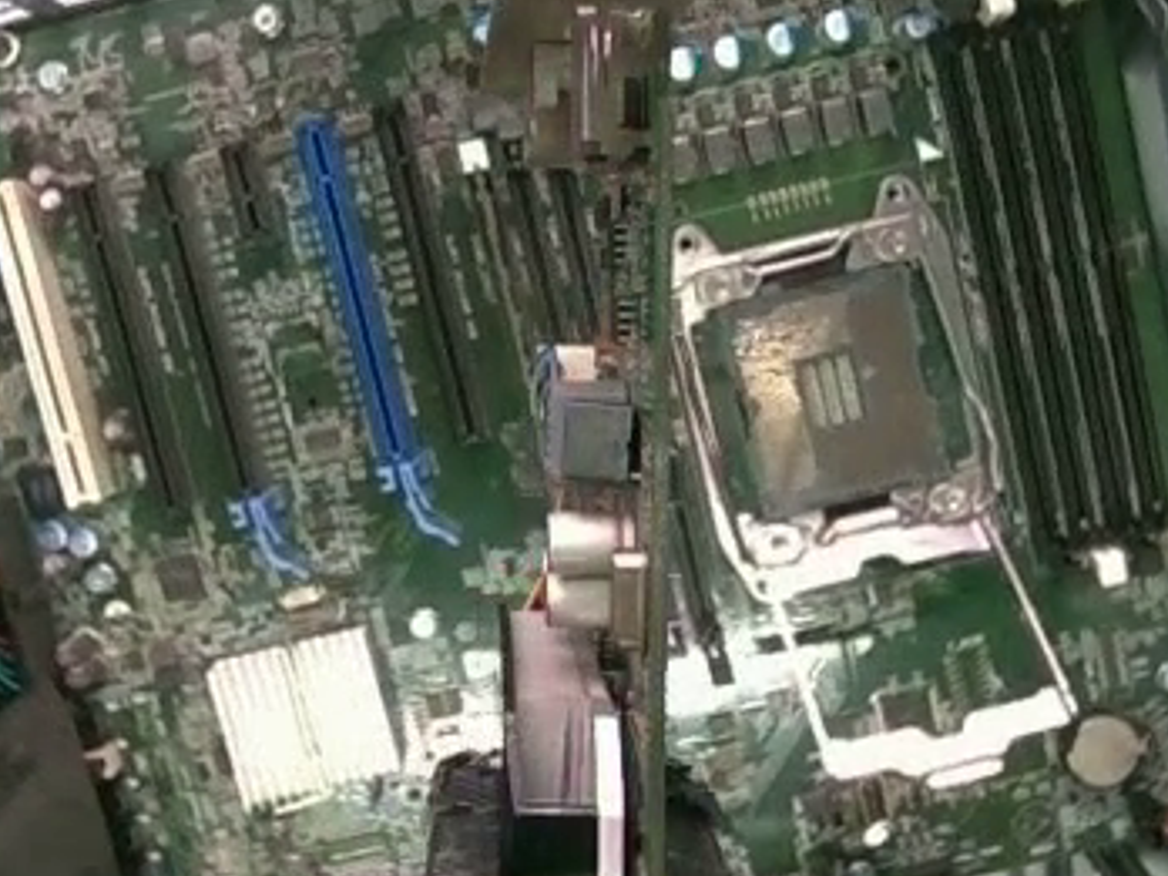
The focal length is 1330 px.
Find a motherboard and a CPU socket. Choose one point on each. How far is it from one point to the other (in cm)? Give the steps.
Motherboard: at (256, 303), depth ≈ 35.0 cm
CPU socket: at (837, 431), depth ≈ 35.0 cm
Offset across the image ≈ 15.7 cm
Depth offset = 35.0 - 35.0 = 0.0 cm
Total distance = √(offset across the image² + depth offset²) = √(15.7² + 0.0²) = 15.7 cm
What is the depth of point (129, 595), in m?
0.359
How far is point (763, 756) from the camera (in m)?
0.362
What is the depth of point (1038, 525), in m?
0.352
